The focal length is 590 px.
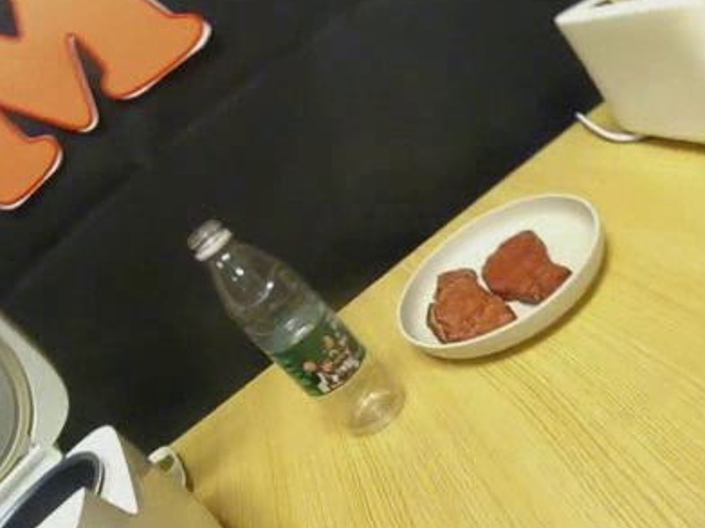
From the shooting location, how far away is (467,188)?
2.499 feet

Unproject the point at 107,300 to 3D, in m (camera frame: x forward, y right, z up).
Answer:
(0.706, -0.321, -0.048)

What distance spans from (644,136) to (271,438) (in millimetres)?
559

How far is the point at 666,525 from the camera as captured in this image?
22.3 centimetres

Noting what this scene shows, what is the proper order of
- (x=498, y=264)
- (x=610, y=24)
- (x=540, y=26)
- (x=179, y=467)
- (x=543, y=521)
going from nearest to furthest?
(x=543, y=521)
(x=610, y=24)
(x=498, y=264)
(x=179, y=467)
(x=540, y=26)

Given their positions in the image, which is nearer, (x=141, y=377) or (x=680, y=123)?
(x=680, y=123)

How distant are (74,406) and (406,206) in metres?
0.567

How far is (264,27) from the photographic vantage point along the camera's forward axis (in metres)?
0.658

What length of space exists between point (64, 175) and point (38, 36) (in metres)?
0.214

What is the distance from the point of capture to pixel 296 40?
0.670m

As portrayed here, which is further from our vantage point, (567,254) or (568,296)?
(567,254)

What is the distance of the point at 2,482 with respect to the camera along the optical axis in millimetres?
394

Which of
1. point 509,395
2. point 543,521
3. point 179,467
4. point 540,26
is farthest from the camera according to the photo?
point 540,26

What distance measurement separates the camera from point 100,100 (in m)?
0.638

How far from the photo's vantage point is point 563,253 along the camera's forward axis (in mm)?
500

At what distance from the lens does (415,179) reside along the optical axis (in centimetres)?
74.6

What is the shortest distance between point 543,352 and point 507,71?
496mm

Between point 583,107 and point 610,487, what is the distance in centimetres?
65.9

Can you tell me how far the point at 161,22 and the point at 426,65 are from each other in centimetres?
33.6

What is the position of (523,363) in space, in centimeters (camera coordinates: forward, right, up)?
(41.2, 13.0, -8.0)

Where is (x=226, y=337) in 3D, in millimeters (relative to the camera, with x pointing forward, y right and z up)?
(753, -169, -111)

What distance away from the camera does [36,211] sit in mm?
655

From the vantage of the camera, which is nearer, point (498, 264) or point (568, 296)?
point (568, 296)
